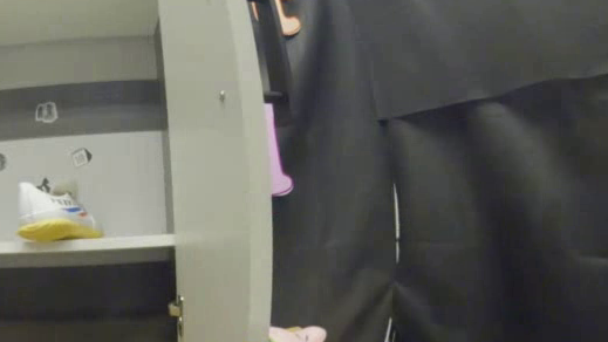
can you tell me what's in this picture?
it shows an open pale cabinet with a sneaker on its shelf, a few colourful things partly hidden behind the door, and black fabric hung on the right.
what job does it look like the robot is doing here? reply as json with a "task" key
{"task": "putting shoes in or taking them out of a cabinet"}
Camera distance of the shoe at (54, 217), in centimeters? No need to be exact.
35 centimeters
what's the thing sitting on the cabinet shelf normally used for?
it's worn on your foot for walking or sports.
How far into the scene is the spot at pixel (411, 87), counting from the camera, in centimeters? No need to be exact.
114 centimeters
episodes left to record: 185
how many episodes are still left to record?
185 episodes
